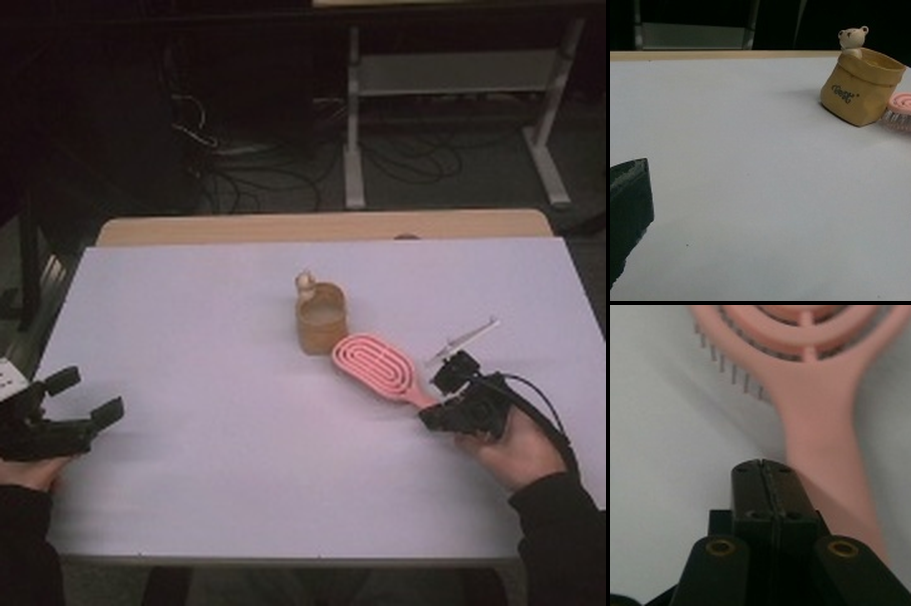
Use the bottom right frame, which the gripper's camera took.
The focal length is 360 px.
Prompt: Could you estimate how far the handle at pixel column 832, row 479 is from the camera? Measure in mm. Leave out the unit.
Response: 93

Prompt: I need to know which of point column 784, row 591 and point column 622, row 442 is farther from the camera.
Response: point column 622, row 442

Prompt: Work out how far the handle at pixel column 832, row 479 is from point column 759, row 353. Measure in mm. Leave out the unit.
Response: 45

Prompt: Order point column 773, row 378 and point column 643, row 338 by distance to the camera: which is closest?
Response: point column 773, row 378

Prompt: How far is point column 773, row 378 located from point column 766, row 562? Measure in mm. Leave out the unit.
Response: 59

Prompt: Guess how far point column 759, row 378 is from the lens. Measure in mm. Leave out the unit.
Response: 111

